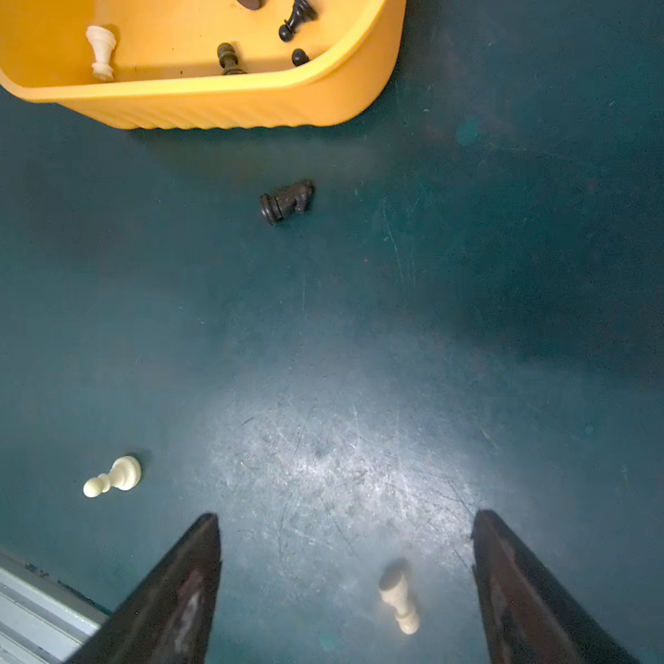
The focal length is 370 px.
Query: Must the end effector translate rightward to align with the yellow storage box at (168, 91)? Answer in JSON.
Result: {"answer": false}
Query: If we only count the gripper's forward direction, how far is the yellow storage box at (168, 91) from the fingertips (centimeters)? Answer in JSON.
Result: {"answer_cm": 14.5}
